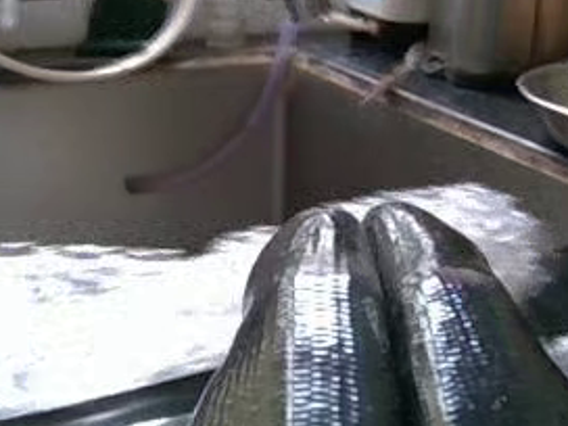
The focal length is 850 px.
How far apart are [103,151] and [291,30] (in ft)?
0.63

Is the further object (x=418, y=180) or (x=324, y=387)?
(x=418, y=180)

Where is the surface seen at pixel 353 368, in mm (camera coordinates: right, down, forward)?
(5, 12, 65)

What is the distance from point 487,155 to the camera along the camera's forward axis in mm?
508

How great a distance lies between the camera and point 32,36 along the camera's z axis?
674 mm

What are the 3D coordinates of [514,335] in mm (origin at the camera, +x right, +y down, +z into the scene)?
(19, 10, 69)

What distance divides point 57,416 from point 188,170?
0.54m

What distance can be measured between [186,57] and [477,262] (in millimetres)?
637

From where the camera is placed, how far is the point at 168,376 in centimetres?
20.6

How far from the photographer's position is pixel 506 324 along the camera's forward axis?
0.07 metres

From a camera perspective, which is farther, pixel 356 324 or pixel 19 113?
pixel 19 113

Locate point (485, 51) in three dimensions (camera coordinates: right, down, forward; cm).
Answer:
(14.5, -11.7, 60.0)

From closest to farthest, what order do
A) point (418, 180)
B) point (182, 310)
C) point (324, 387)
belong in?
point (324, 387) < point (182, 310) < point (418, 180)

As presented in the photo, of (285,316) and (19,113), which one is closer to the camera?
(285,316)

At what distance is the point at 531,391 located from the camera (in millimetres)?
63

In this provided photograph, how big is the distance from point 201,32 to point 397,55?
6.59 inches

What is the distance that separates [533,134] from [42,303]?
0.36 meters

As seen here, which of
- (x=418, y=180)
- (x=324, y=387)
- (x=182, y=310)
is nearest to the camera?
(x=324, y=387)

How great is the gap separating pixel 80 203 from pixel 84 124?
0.07 m

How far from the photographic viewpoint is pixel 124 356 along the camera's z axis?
0.678ft

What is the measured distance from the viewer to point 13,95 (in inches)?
25.37

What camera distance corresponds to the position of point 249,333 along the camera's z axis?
7.1cm

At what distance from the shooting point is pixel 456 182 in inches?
21.34
